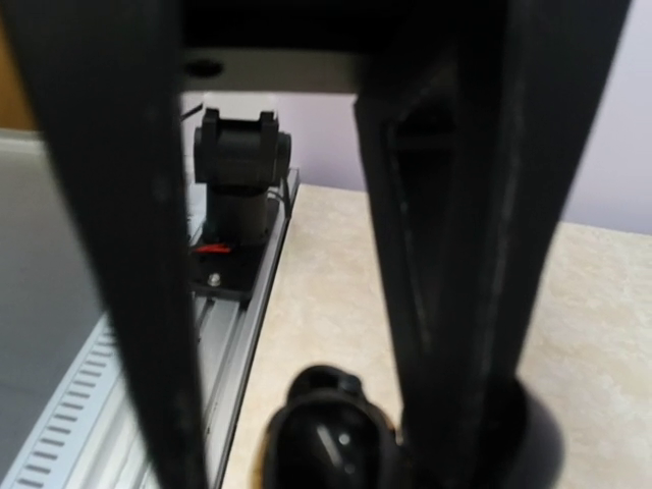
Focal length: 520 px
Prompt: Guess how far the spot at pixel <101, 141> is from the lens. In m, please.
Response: 0.048 meters.

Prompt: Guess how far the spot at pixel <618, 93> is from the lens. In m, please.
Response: 0.645 meters.

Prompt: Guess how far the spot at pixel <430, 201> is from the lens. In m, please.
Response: 0.092 meters.

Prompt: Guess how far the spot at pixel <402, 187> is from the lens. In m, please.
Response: 0.095 meters.

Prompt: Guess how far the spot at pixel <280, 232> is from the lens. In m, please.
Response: 0.569 meters.

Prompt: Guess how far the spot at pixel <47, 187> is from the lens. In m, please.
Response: 0.600 meters.

